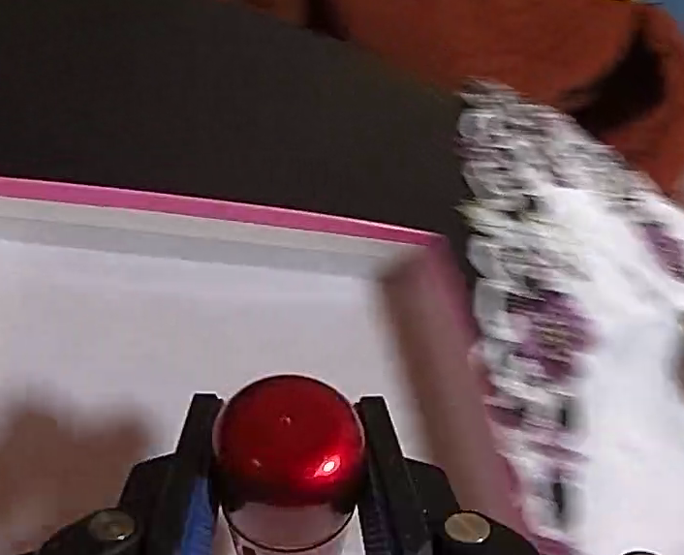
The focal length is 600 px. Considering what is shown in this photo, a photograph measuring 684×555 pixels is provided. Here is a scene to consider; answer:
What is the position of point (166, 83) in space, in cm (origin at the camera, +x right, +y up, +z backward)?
(-9.2, 10.3, -29.5)

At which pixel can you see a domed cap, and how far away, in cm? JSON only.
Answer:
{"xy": [287, 456], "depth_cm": 9.5}

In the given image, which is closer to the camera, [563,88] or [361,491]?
[361,491]

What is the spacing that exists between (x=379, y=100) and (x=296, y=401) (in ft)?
0.962

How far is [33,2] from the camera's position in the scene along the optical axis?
302mm

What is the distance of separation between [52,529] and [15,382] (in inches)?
2.01

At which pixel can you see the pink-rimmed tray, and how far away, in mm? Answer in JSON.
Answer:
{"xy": [192, 218], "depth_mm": 213}

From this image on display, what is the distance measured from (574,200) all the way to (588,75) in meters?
0.372

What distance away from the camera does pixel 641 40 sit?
0.700m

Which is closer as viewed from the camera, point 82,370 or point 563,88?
point 82,370

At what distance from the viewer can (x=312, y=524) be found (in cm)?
10.0

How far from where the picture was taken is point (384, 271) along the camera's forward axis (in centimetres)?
25.6

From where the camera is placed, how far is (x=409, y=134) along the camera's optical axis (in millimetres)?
351

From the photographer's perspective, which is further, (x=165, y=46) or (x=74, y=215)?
(x=165, y=46)

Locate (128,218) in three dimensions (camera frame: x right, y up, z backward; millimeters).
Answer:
(-77, 21, -205)

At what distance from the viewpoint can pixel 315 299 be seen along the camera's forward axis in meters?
0.242

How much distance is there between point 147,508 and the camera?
0.083 m

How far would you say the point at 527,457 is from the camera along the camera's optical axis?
23.4 centimetres

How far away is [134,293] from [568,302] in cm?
22.1
